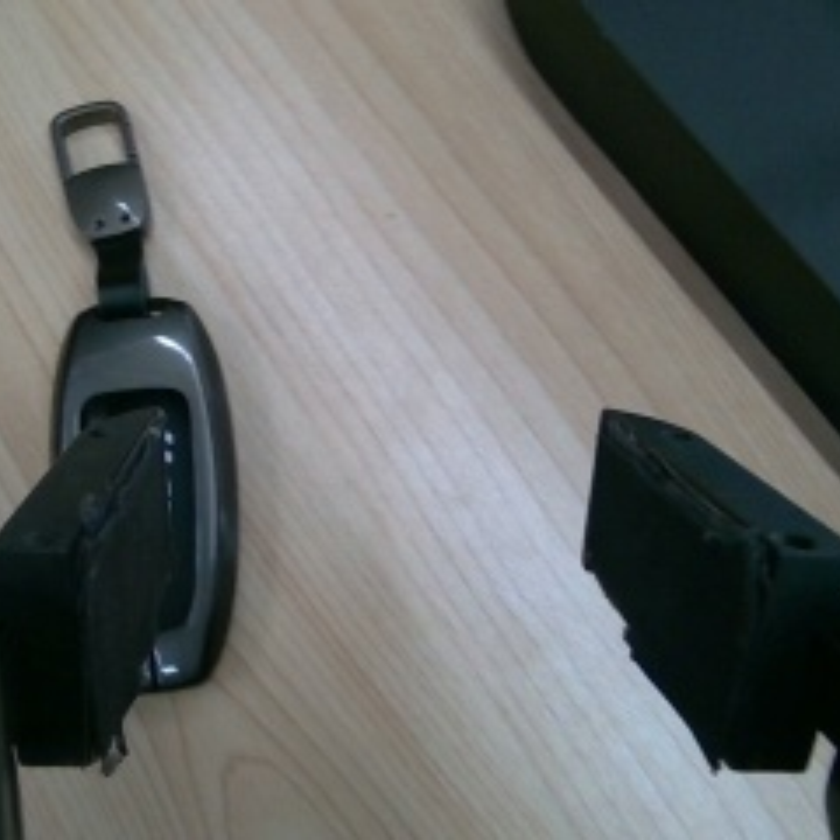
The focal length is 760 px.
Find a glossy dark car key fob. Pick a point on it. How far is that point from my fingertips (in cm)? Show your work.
Where the fingertips would meet: pixel (373, 477), depth ≈ 11.2 cm
Glossy dark car key fob: pixel (138, 362), depth ≈ 17.1 cm
Ahead = object depth - fingertip depth = 17.1 - 11.2 = 5.9 cm
Right of the fingertips ≈ -4.8 cm
Down from the fingertips ≈ -2.2 cm
Total distance = √(ahead² + right² + down²) = √(5.9² + (-4.8)² + (-2.2)²) = 7.9 cm
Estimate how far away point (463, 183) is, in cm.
20.5
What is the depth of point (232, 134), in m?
0.207
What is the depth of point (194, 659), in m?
0.162
